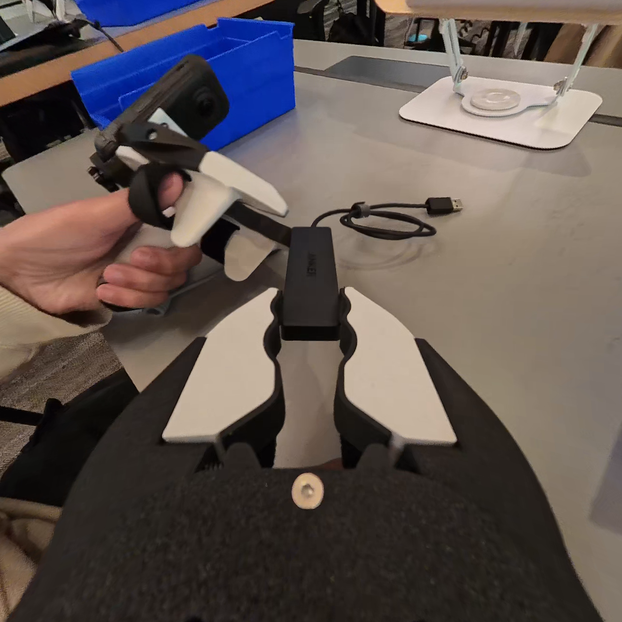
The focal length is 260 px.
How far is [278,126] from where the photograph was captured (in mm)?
440

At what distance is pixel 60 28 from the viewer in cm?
48.1

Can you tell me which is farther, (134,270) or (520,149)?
(520,149)

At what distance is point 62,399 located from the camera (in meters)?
1.03

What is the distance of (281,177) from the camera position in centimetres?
35.5

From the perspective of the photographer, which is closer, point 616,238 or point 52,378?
point 616,238

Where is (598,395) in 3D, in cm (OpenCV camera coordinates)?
(18.6, 5.4, 16.8)

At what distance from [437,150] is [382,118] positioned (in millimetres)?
124

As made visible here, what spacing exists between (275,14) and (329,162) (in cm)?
147.1

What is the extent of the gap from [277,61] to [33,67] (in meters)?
0.45

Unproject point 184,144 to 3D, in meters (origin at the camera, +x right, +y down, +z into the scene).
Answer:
(-0.074, -0.098, 0.153)

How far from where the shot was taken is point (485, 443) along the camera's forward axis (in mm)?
61

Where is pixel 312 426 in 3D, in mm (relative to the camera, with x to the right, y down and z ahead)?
(1, 80, 180)

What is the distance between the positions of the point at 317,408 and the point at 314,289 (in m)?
0.09

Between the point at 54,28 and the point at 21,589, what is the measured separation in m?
0.82

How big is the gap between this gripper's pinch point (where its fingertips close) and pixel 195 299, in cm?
16.0

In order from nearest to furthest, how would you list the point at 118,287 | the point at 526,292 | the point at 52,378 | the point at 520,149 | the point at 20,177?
the point at 118,287, the point at 526,292, the point at 520,149, the point at 20,177, the point at 52,378

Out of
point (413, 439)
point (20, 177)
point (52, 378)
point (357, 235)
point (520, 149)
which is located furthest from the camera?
point (52, 378)

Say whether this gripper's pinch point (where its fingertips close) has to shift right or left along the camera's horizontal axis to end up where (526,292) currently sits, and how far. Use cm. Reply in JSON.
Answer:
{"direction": "right", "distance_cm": 17.8}

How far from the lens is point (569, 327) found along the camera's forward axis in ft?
0.64

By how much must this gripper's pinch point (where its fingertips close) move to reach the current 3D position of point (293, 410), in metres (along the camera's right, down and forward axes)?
(-0.012, 0.081, 0.044)

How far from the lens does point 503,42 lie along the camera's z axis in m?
1.76

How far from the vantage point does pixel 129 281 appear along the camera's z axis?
190 millimetres

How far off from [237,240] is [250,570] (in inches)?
8.56

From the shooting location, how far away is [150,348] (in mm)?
232

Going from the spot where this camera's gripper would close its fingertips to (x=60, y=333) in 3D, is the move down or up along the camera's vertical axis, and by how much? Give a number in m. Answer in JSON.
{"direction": "down", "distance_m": 0.028}

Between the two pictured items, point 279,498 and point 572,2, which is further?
point 572,2
